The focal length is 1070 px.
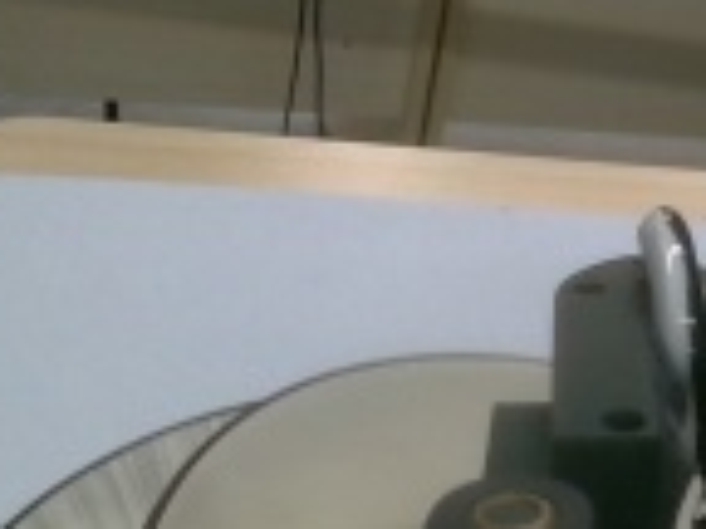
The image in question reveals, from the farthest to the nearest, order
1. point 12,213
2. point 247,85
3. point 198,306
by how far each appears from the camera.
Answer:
point 247,85
point 12,213
point 198,306

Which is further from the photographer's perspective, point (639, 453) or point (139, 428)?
point (139, 428)

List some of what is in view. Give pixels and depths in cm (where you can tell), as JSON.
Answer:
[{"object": "bowl", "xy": [321, 526], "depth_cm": 17.9}, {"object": "thin spoon handle", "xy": [664, 281]}]

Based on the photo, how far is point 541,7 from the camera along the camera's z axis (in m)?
1.467

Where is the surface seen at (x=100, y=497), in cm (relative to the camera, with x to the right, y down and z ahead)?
(-4.7, 4.5, 21.8)

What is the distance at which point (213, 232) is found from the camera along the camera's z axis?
1.216 feet

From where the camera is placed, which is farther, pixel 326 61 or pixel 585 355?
pixel 326 61

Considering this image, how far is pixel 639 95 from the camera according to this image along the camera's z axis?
1.564 m

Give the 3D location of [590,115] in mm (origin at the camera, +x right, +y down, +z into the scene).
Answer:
(358, -225, 1569)

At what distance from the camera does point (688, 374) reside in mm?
89

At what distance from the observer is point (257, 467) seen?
6.74 inches

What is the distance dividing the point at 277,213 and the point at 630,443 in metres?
0.315

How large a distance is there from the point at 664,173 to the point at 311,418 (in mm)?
384

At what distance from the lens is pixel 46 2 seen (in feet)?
4.418

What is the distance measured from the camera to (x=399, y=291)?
352mm

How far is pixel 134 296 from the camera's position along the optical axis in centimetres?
33.1

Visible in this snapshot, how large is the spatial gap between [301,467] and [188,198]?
22.3 centimetres

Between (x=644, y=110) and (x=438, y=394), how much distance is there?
4.849 feet
